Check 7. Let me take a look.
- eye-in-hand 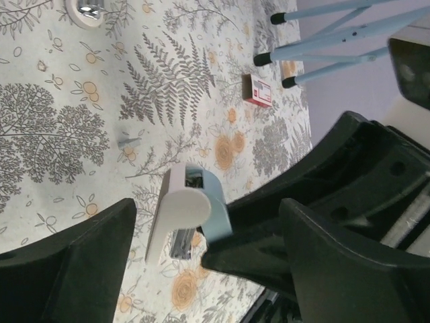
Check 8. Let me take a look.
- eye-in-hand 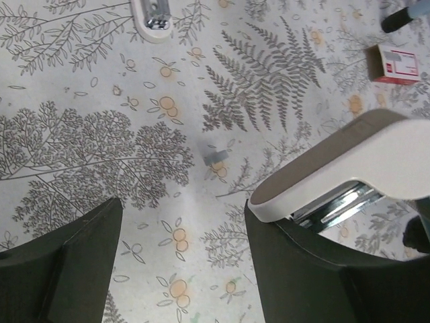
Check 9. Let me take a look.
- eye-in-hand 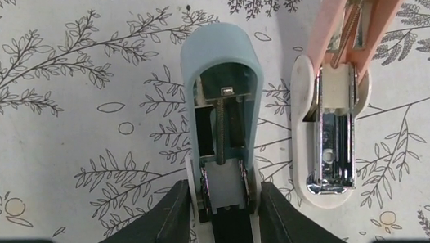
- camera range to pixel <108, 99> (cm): 15.6
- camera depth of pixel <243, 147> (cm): 12.3
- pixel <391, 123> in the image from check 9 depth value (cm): 16.6
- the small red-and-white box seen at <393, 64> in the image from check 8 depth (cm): 33.2
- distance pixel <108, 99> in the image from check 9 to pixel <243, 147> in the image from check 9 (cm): 6.8
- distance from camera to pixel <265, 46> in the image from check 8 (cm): 26.7
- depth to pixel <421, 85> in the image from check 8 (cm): 38.6
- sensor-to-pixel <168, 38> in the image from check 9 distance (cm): 16.3
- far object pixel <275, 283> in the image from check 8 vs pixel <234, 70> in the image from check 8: pixel <234, 70> in the image from check 8
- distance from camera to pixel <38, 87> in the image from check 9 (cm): 15.5
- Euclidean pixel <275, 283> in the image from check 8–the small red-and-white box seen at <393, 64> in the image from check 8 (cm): 32.4
